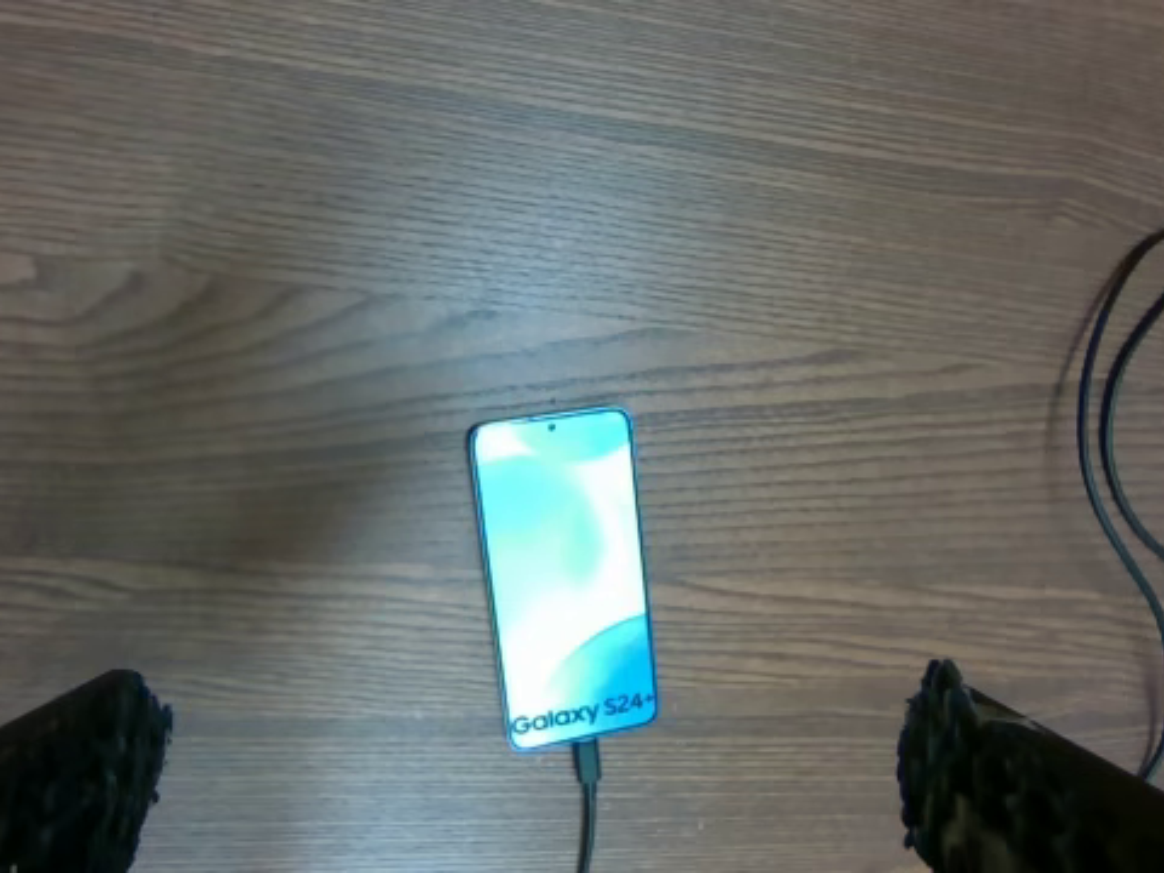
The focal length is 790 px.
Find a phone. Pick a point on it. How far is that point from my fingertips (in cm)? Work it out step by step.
Where the fingertips would meet: pixel (532, 717), depth ~ 9.5 cm
Phone: pixel (554, 474), depth ~ 36.2 cm
Forward = object depth - fingertip depth = 36.2 - 9.5 = 26.7 cm
Right of the fingertips ~ 0.7 cm
Down from the fingertips ~ -1.7 cm
Straight-line distance = sqrt(forward**2 + right**2 + down**2) = sqrt(26.7**2 + 0.7**2 + (-1.7)**2) = 26.8 cm
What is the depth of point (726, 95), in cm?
36.8
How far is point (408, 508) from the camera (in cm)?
35.9
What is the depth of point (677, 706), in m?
0.40
